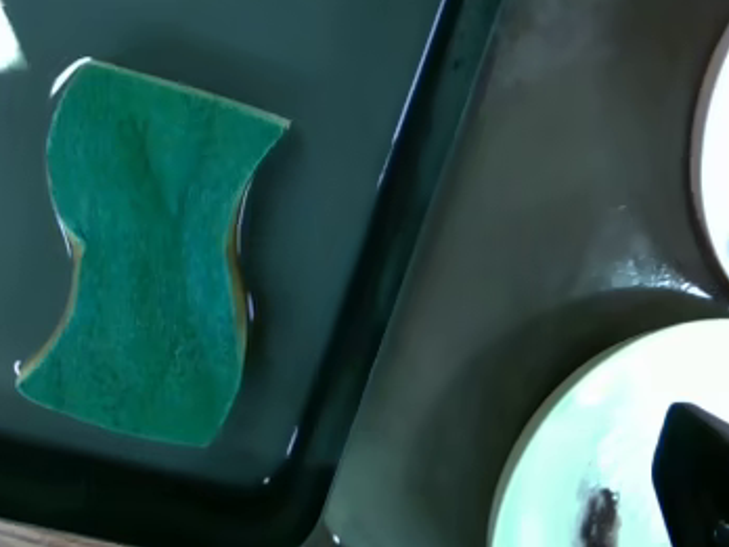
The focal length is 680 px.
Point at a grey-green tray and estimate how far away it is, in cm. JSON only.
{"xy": [566, 137], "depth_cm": 26.2}
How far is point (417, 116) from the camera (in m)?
0.243
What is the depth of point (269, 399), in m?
0.258
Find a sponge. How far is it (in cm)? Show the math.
Location: (149, 250)
Edge pixels: (111, 431), (175, 83)
Size in pixels = √((175 - 111)² + (431 - 83)²) = 354 px
True size ≈ 11.7 cm
Depth = focal length × true size / size in pixels = 680 × 11.7 / 354 = 22.5 cm
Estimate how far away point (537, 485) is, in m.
0.266
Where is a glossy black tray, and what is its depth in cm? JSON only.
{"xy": [369, 273], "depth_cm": 24.6}
